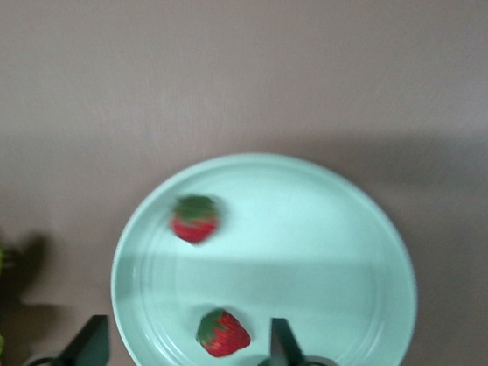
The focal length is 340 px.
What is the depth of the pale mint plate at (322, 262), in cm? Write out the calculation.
True span ≈ 19.5 cm
Edge pixels: (118, 327), (398, 234)
Span in the image = √((398 - 118)² + (327 - 234)²) = 295 px
Depth = focal length × true span / span in the image = 340 × 19.5 / 295 = 22.5 cm
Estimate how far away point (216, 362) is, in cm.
25.8
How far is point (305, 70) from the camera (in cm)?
21.1
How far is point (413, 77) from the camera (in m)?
0.20
